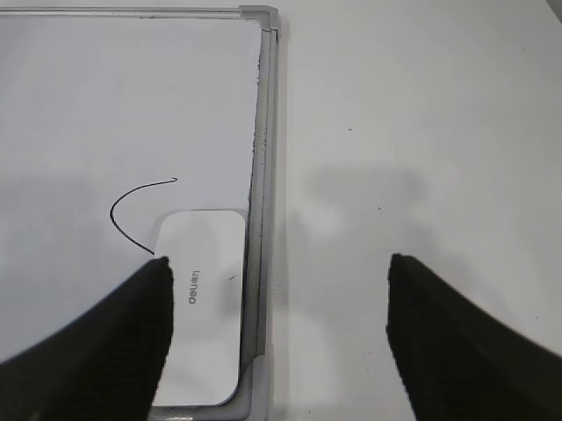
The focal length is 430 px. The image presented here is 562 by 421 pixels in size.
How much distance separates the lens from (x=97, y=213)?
35.0 cm

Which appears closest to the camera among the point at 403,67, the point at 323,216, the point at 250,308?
the point at 250,308

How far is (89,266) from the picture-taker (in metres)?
0.323

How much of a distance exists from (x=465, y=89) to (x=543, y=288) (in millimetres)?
219

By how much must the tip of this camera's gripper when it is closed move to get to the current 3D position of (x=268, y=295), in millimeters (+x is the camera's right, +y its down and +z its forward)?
(-10, 48, 193)

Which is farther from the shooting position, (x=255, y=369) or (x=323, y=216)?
(x=323, y=216)

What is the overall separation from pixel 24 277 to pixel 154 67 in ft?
0.808

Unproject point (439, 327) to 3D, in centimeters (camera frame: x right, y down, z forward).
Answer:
(3.2, 2.7, 8.8)

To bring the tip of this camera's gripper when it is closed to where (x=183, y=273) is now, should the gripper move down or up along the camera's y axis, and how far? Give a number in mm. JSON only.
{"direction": "down", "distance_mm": 26}

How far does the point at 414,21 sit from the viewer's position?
0.518 meters

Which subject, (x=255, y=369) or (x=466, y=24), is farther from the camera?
(x=466, y=24)

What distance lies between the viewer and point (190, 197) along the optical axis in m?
0.359

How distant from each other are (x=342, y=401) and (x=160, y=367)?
204mm

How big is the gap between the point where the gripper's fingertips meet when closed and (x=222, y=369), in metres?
0.156

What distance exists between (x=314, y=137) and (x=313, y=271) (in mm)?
138

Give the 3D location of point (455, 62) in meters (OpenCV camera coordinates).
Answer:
(0.188, -0.144, 0.473)

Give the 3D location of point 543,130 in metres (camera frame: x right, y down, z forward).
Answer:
(0.249, -0.061, 0.415)

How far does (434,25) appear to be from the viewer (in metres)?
0.513

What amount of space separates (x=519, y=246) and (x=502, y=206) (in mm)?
37

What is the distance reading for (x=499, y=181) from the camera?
1.244ft

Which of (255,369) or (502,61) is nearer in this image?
(255,369)

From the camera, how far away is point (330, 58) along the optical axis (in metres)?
0.477

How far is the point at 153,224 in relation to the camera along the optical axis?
0.344 meters

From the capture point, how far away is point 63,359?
0.238 feet

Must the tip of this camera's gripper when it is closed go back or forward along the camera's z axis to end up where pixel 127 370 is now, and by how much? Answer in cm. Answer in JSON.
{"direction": "back", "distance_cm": 3.2}

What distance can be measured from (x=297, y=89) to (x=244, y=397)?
29.7cm

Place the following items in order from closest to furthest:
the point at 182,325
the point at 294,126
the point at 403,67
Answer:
the point at 182,325 < the point at 294,126 < the point at 403,67
